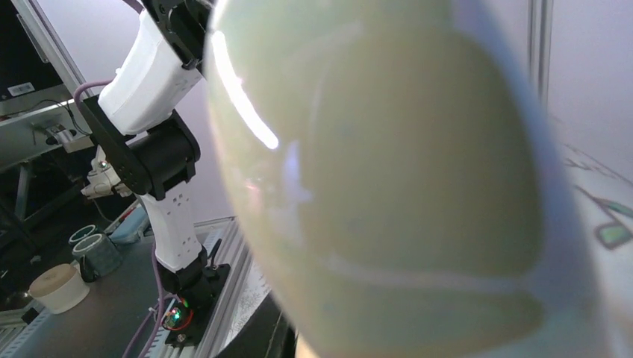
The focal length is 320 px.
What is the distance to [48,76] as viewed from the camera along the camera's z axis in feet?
2.720

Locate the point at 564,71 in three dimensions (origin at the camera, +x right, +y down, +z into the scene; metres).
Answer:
(0.472, -0.212, 0.606)

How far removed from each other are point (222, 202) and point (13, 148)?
1.970 feet

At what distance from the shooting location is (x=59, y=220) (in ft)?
10.970

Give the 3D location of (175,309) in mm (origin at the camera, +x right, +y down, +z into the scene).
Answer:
(-277, 248, 621)

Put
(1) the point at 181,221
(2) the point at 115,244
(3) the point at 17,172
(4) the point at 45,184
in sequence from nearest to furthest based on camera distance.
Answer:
(1) the point at 181,221, (2) the point at 115,244, (3) the point at 17,172, (4) the point at 45,184

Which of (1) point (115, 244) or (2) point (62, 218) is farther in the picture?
(2) point (62, 218)

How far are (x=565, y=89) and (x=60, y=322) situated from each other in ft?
3.882

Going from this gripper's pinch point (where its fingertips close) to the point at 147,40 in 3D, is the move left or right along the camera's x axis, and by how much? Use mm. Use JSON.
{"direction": "left", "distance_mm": 146}

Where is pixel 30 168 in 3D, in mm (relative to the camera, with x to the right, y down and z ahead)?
(-2904, -132, 3204)

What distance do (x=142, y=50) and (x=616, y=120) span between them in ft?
2.190

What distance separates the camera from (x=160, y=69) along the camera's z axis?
11.09 inches

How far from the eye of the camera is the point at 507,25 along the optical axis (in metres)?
0.635

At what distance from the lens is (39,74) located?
0.815 meters

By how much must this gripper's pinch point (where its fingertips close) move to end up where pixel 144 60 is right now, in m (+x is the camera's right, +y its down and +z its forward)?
(-0.157, -0.143, 0.189)

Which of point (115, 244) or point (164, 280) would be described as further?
point (115, 244)

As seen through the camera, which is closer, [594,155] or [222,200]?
[594,155]

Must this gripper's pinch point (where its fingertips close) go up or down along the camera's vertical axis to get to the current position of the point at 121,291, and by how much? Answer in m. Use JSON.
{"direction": "down", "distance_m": 0.230}

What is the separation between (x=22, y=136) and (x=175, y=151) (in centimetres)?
80.6

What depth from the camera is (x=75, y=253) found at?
0.814 meters

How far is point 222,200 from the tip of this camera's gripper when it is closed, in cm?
86.4

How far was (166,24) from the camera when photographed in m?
0.239

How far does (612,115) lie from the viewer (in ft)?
1.679

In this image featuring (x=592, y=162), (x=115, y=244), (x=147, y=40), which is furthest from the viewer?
(x=115, y=244)

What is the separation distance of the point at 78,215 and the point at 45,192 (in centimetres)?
41.8

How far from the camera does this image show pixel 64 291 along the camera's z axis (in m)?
0.739

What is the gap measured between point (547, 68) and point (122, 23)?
0.912 meters
